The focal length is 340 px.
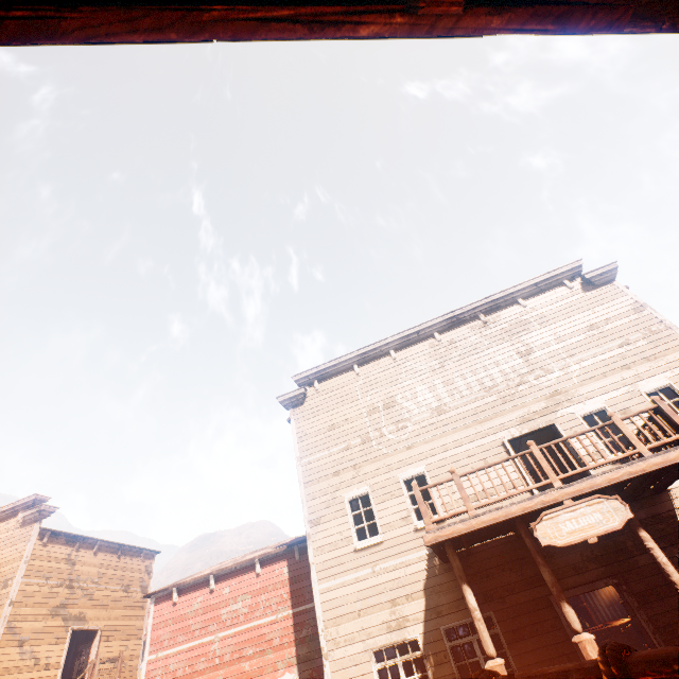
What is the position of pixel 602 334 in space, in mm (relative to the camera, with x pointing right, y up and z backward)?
(9390, 171, -12141)

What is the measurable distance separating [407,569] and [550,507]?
15.0ft

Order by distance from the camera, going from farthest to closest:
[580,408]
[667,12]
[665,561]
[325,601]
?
1. [580,408]
2. [325,601]
3. [665,561]
4. [667,12]

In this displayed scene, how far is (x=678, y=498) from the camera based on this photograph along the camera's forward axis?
29.0 ft

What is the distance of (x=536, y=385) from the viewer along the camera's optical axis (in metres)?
11.8

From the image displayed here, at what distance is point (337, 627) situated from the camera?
957 cm

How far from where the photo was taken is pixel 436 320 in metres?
14.6

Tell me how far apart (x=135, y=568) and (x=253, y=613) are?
1235 cm

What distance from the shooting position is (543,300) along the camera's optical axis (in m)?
13.8

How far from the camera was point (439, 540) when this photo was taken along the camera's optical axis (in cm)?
725

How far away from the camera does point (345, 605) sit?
9844 mm

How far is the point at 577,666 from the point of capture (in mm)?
918

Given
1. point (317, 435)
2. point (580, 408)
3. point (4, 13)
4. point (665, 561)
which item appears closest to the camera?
point (4, 13)

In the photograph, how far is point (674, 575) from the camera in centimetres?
620

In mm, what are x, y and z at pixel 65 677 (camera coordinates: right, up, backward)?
(-15803, -19471, -19562)

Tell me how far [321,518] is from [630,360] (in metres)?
11.6

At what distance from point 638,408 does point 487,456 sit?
185 inches

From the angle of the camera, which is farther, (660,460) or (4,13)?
(660,460)

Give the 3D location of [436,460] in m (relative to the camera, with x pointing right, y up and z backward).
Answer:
(3.26, -4.08, -11.40)

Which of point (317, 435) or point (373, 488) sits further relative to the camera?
point (317, 435)

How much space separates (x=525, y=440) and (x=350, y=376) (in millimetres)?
8261

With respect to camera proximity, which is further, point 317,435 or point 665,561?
point 317,435

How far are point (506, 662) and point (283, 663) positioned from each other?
781 centimetres
